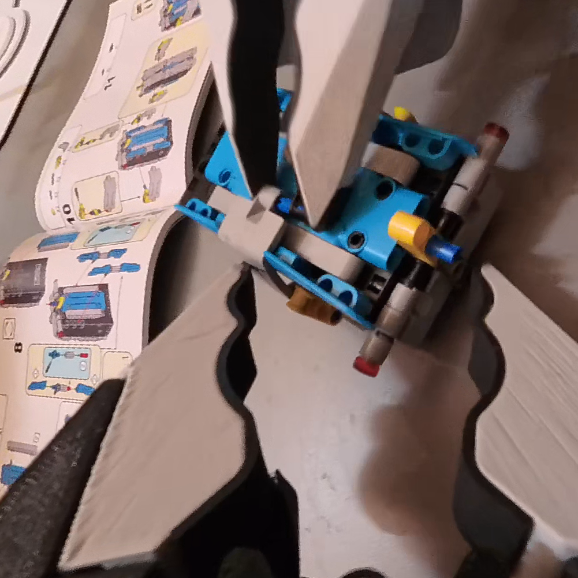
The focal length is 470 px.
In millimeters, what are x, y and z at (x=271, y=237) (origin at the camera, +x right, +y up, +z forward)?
(-3, 15, 141)

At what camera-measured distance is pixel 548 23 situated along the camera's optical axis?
15.9 centimetres

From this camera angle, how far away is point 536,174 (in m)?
0.14

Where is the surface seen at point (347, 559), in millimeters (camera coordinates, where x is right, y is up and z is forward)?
(20, -86, 143)

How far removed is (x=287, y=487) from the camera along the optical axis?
6.46 inches

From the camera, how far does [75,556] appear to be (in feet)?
0.21

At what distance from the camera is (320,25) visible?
0.10m

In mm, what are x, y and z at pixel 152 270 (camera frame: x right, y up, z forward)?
(-58, 8, 226)

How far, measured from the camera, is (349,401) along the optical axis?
6.32 inches

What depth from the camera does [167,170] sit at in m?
0.25

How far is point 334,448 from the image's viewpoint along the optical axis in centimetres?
15.8

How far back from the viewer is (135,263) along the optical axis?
23.2 centimetres
